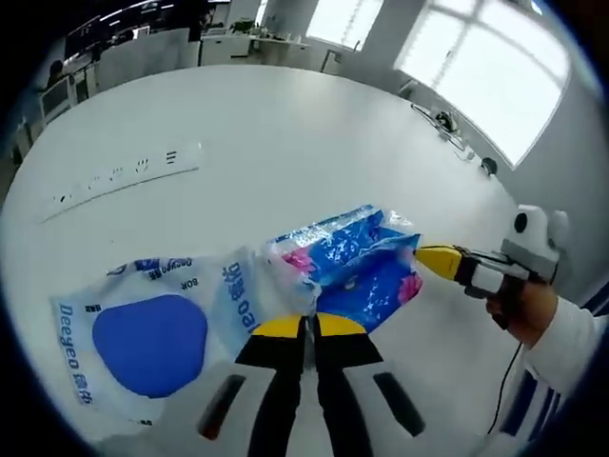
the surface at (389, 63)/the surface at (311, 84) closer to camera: the surface at (311, 84)
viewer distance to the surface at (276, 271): 14.4cm
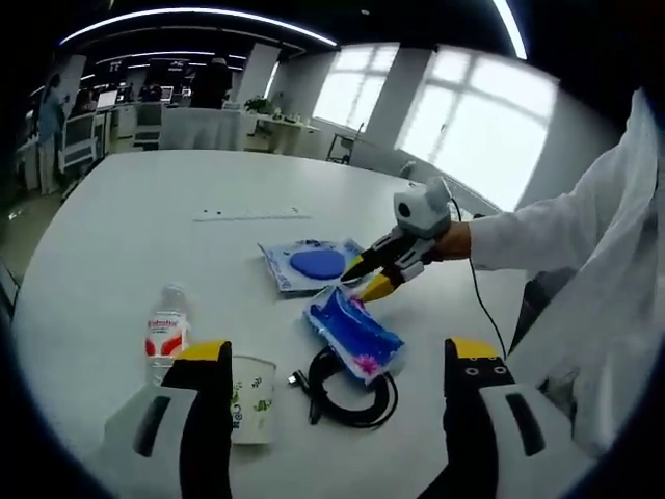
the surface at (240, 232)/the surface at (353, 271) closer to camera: the surface at (353, 271)
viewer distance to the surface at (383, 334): 25.8cm
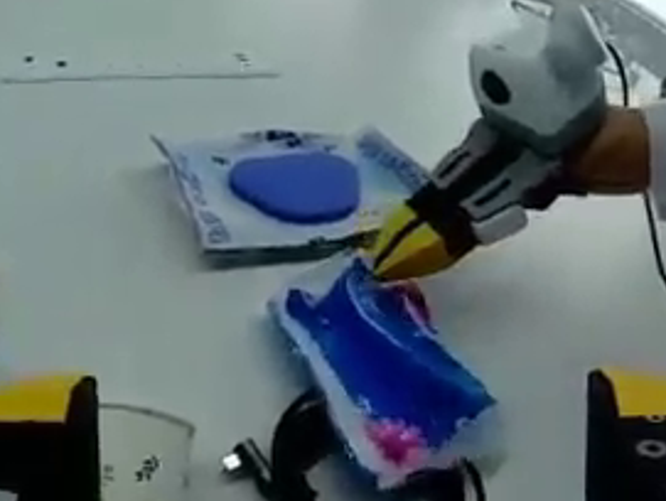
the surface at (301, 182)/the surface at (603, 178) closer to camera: the surface at (603, 178)
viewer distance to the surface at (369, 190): 41.8cm
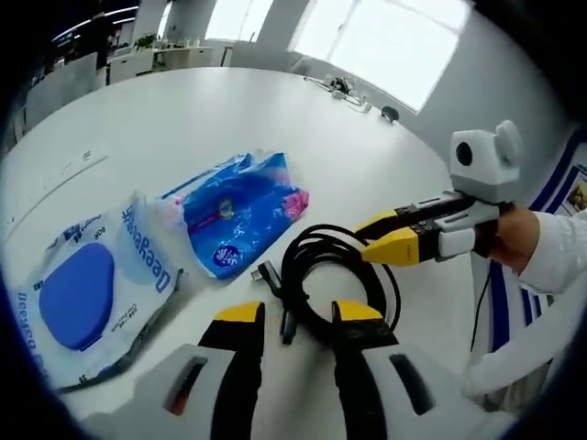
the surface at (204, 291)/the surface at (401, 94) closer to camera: the surface at (204, 291)
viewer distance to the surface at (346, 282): 17.1cm
